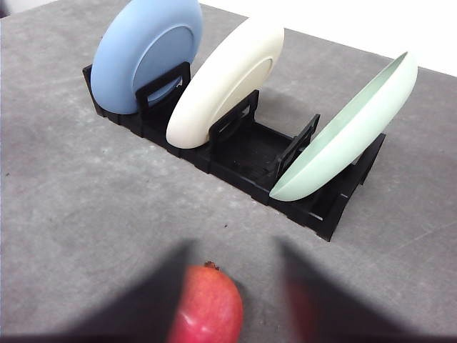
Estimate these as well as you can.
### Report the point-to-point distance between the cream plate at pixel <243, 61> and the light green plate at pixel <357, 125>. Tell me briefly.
132 millimetres or so.

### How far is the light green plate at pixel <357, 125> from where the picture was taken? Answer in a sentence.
I'd estimate 253 millimetres.

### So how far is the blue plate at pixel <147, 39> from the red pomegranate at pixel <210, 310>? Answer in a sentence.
That's roughly 299 millimetres.

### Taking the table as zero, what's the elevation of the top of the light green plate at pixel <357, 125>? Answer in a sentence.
It reaches 187 millimetres.

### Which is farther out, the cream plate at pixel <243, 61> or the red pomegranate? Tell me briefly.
The cream plate.

